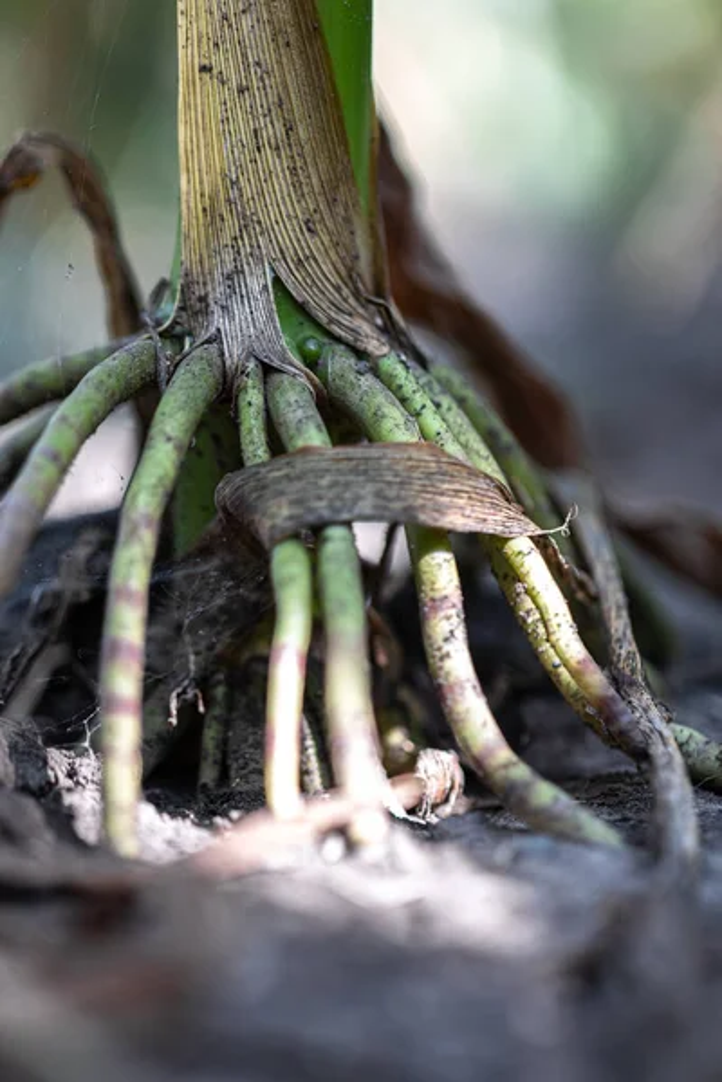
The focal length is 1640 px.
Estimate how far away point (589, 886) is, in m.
0.241
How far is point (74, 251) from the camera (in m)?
0.391
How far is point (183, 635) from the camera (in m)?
0.321
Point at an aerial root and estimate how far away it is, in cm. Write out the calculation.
Pixel: (138, 579)
Endpoints: (109, 839), (199, 348)
Apparent span = √((199 − 109)² + (839 − 348)²) = 499 px
Real span ≈ 8.0 cm
Distance from the camera = focal length × real span / apparent span = 1640 × 8.0 / 499 = 26.3 cm
